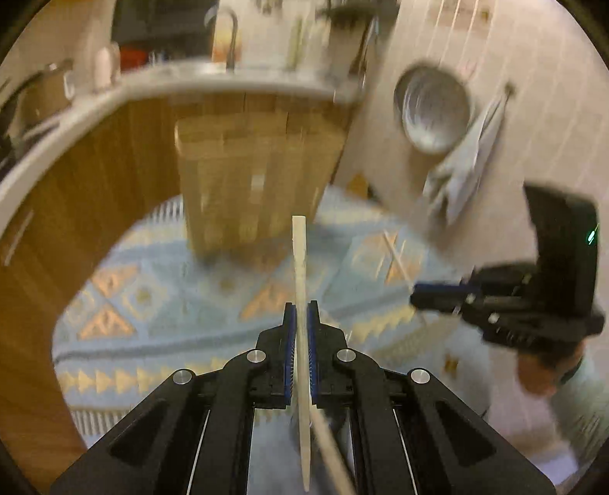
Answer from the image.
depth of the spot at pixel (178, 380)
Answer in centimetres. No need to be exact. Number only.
6

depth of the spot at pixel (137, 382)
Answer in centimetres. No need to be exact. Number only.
17

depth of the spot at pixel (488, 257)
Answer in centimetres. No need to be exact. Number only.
49

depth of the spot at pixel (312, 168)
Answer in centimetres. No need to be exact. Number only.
28

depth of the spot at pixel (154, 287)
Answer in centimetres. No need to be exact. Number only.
25

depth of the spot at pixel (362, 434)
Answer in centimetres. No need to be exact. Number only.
5

